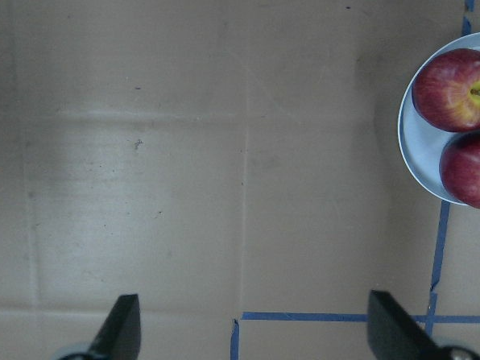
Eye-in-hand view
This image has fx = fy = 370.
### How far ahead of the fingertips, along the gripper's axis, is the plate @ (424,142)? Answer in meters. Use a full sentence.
In the pointing direction, the distance still to close between the jaws and the plate @ (424,142) is 0.255m.

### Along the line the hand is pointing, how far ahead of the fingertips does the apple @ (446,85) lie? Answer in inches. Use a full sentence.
The approach-axis offset between the TCP and the apple @ (446,85) is 7.4in.

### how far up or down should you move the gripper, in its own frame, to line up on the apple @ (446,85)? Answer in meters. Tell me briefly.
The gripper should go 0.115m up.

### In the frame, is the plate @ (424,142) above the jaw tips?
Yes.

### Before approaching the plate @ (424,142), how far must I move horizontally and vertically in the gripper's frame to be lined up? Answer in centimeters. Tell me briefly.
Move 20.7cm right and 6.2cm up.

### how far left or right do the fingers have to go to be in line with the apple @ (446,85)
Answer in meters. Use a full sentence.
The lateral offset of the apple @ (446,85) from the gripper fingertips is 0.190m right.

